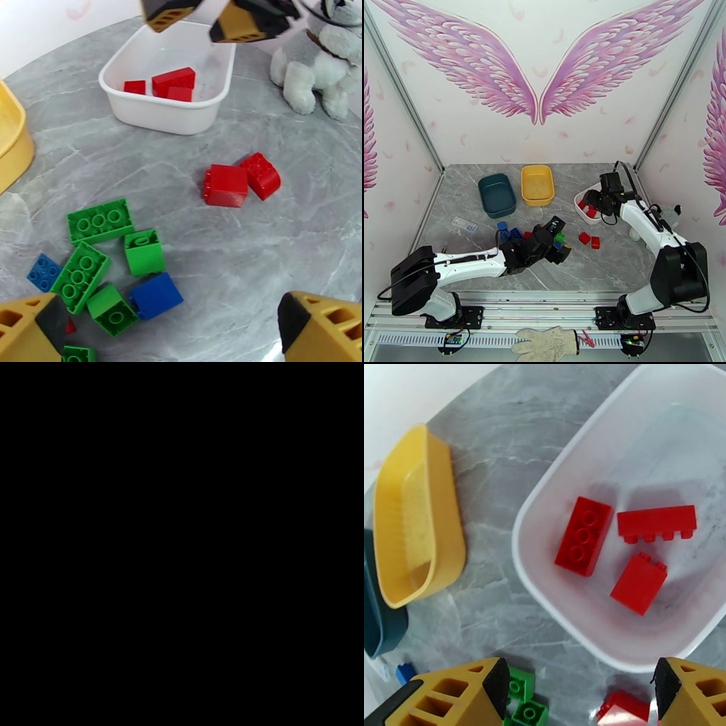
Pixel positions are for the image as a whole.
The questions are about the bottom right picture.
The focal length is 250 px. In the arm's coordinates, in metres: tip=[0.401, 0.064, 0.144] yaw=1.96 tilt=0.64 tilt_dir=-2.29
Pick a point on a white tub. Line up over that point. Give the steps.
White tub: pixel (520, 542)
Where the gripper would land: (631, 613)
Error right in the image: about -0.075 m
Error up in the image: about 0.061 m
Image right, in the arm's axes = (cos(yaw), sin(yaw)) = (cos(1.96), sin(1.96)) = (-0.379, 0.925)
Image up, in the arm's axes = (-sin(yaw), cos(yaw)) = (-0.925, -0.379)
Move = error right * image right + error up * image up = -0.075 * (-0.379, 0.925) + 0.061 * (-0.925, -0.379) = (-0.028, -0.092) m
New position = tip + move = (0.401, 0.064) + (-0.028, -0.092) = (0.373, -0.028) m
Length of the move = sqrt((-0.028)^2 + (-0.092)^2) = 0.096 m
Lined up already (within 0.02 m)? 0.096 >= 0.02, so no
